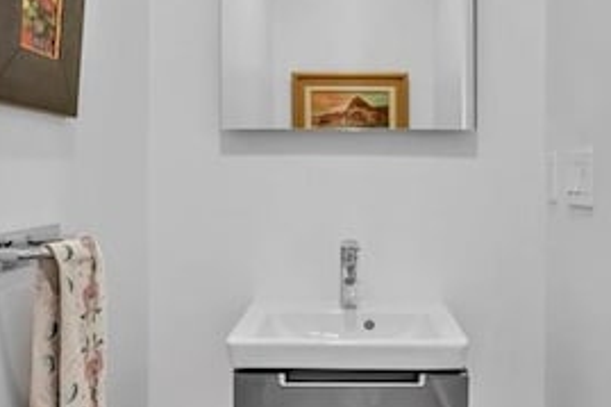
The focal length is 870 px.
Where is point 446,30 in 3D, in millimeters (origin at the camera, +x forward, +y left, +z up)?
(2468, -408, 499)

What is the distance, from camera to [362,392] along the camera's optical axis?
2.18 metres

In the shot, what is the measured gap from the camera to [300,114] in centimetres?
249

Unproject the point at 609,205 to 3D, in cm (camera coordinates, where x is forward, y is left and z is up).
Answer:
(178, -64, 0)

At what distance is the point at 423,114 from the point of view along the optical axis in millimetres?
2480

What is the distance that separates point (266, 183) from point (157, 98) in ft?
1.28

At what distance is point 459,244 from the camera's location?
8.14ft

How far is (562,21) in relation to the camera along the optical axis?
7.28 feet

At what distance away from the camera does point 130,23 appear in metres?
2.30

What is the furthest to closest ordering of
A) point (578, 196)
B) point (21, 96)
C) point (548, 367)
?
point (548, 367)
point (578, 196)
point (21, 96)

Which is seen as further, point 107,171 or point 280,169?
point 280,169

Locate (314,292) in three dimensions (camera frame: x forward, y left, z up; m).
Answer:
(2.51, -0.03, -0.25)

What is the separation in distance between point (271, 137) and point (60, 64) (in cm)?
92

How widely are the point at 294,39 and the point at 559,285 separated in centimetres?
102

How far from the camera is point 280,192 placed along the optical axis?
8.23 feet

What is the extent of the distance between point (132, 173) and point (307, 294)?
0.60 meters

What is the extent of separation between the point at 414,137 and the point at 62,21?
1141mm

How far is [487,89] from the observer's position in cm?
245

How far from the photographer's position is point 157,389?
253 cm

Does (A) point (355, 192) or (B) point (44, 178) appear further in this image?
(A) point (355, 192)

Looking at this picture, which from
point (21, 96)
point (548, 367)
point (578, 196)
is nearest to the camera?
point (21, 96)

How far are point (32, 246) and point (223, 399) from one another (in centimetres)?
111

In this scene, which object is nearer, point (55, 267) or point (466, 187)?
point (55, 267)
